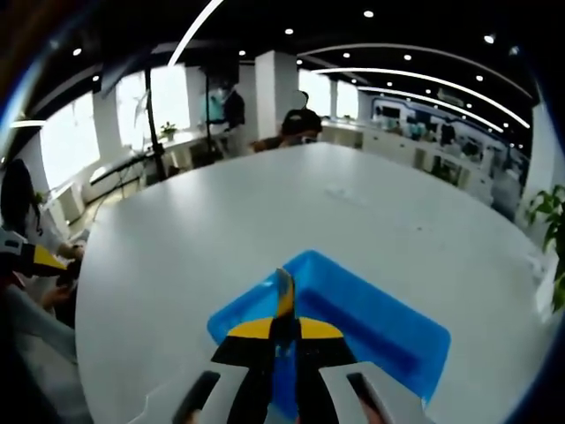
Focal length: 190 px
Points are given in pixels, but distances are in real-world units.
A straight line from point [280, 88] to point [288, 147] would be 3.123m long.
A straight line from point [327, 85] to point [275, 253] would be 5.695m long.
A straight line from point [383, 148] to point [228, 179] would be 2.273m long.
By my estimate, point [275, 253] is 0.258m from the camera.
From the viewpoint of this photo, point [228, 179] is 0.505m away.
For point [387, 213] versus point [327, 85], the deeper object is point [327, 85].
